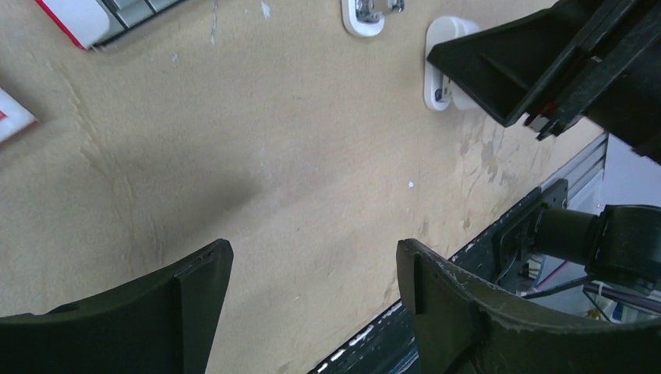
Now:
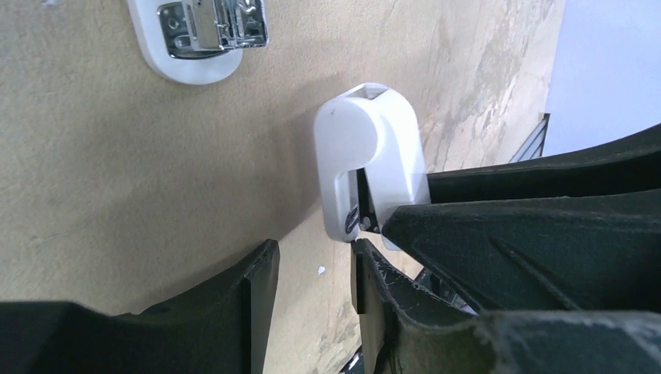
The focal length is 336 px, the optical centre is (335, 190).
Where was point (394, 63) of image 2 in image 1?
hidden
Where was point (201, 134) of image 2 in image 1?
[359, 67]
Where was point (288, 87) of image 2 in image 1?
[400, 52]
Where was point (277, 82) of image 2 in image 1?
[395, 48]
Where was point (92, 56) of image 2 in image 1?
[325, 19]
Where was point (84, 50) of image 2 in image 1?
[323, 15]
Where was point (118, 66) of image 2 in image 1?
[332, 25]
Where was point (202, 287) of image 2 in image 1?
on the gripper
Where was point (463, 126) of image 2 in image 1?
hidden
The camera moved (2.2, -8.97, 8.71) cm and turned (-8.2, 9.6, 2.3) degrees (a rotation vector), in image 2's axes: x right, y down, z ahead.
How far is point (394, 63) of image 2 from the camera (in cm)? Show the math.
Match in image 1: hidden, so can't triangulate
Depth ≈ 19.0 cm
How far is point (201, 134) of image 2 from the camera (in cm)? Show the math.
Match in image 1: (359, 67)
Lens distortion: small
Corrected for the turn = (359, 67) rotated by (8.2, -9.6, -2.3) degrees = (296, 9)
Parallax in y = 9 - 134 = -125 px
Pixels from centre = 9 - 190 = -181 px
Depth = (focal length · move down - pixels from centre · move ahead) / parallax = (336 · (-8.97) - (-181) · 8.71) / (-125) = (-3013.92 - (-1576.51)) / (-125) = -1437.41 / (-125) = 11.5 cm
